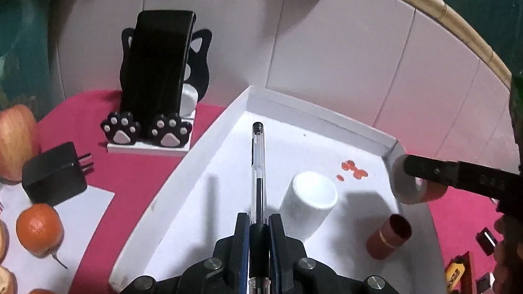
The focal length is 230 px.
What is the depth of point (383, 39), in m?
0.25
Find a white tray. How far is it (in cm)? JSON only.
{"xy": [195, 208], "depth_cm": 19.3}
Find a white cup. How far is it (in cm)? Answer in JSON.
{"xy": [309, 199], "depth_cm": 14.6}
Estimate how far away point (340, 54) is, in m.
0.28
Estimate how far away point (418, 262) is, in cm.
17.6
